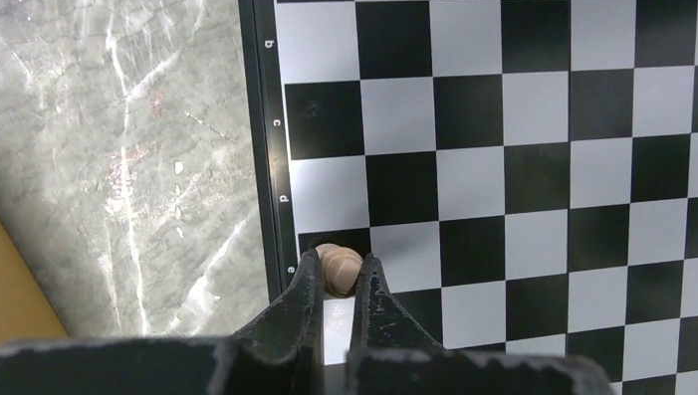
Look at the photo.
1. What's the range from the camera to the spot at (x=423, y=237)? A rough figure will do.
19 cm
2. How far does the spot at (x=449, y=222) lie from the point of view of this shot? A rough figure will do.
19 cm
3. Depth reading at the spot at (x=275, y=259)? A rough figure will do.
19 cm
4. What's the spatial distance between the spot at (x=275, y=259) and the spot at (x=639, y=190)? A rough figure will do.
18 cm
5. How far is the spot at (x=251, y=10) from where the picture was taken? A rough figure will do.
18 cm
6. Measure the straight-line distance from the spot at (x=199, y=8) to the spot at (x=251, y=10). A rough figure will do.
3 cm
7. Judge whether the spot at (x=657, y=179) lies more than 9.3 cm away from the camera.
Yes
